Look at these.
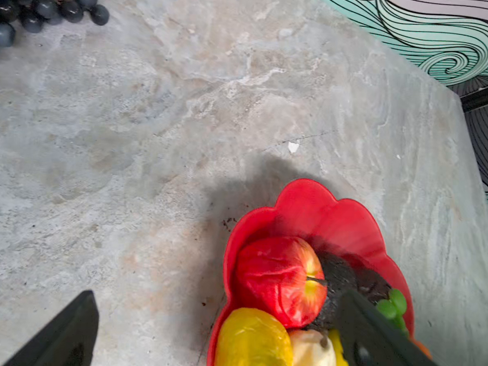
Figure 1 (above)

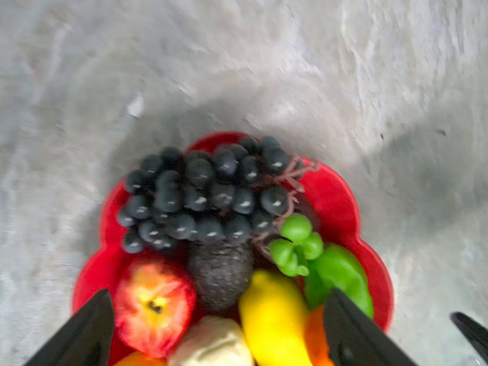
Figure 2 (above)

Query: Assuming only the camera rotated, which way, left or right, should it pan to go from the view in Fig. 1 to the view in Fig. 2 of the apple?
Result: right
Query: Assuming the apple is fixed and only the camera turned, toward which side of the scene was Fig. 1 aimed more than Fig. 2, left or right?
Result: left
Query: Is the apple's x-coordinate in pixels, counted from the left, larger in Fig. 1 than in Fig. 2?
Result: yes
